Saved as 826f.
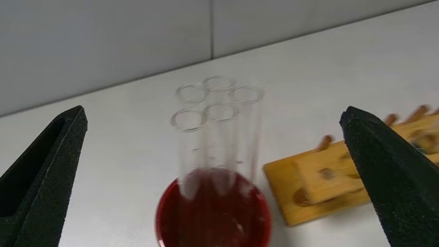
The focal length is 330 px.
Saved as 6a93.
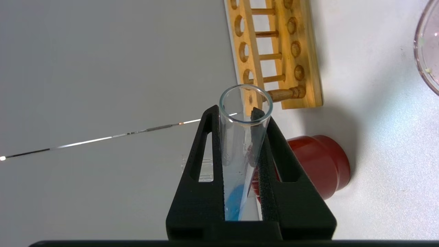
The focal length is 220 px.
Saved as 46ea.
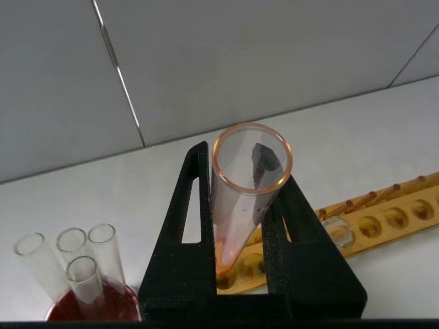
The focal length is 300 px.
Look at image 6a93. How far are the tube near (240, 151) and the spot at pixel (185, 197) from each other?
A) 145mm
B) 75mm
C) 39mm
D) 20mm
C
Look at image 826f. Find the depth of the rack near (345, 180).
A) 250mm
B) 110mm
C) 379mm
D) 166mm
A
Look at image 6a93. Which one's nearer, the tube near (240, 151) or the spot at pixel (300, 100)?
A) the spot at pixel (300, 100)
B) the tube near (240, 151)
B
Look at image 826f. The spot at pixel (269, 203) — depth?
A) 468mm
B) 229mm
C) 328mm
C
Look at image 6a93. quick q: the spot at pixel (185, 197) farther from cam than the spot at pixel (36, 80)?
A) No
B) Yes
A
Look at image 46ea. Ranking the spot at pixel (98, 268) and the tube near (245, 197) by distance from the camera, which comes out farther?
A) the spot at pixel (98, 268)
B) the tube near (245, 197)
A
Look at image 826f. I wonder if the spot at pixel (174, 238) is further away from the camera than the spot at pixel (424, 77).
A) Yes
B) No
B
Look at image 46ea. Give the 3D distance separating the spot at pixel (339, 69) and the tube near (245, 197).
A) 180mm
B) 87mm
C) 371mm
C
